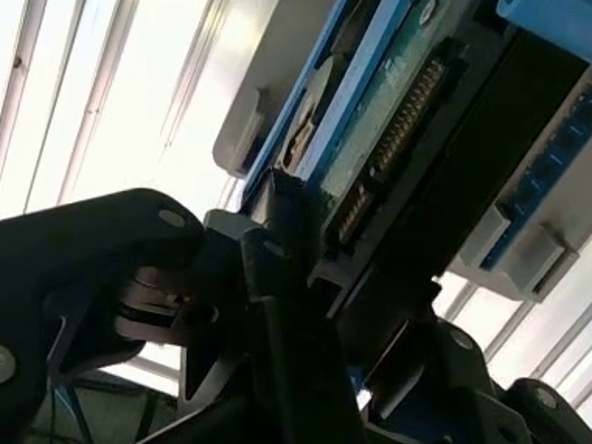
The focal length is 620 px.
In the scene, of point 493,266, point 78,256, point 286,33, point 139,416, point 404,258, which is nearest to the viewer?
point 78,256

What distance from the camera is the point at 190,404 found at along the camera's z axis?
10.0cm

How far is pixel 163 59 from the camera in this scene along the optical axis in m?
0.318

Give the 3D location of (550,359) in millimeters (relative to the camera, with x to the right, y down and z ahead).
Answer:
(168, 91, 401)

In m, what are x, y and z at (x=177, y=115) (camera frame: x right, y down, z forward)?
(-0.062, -0.056, 0.330)

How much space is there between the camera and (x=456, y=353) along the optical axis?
116mm

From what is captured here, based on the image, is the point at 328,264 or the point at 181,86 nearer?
the point at 328,264

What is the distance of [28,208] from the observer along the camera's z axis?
1.159 ft

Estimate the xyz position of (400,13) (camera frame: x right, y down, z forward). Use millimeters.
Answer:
(22, -45, 137)

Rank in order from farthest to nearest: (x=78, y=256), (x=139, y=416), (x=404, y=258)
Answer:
(x=139, y=416)
(x=404, y=258)
(x=78, y=256)

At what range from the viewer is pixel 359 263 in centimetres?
11.7

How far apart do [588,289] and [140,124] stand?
0.928 ft

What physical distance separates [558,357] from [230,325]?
0.353 metres

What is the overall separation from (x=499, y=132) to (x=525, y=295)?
0.861 ft

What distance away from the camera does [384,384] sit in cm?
12.4

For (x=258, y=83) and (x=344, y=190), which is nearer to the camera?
(x=344, y=190)

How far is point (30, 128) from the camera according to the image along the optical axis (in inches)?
13.12

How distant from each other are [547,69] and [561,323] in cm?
32.9

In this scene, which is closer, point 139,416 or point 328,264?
point 328,264

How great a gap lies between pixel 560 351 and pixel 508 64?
1.139 ft

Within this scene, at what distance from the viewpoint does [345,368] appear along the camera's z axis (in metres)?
0.090

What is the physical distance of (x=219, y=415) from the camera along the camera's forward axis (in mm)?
81

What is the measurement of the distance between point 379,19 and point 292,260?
0.066 m
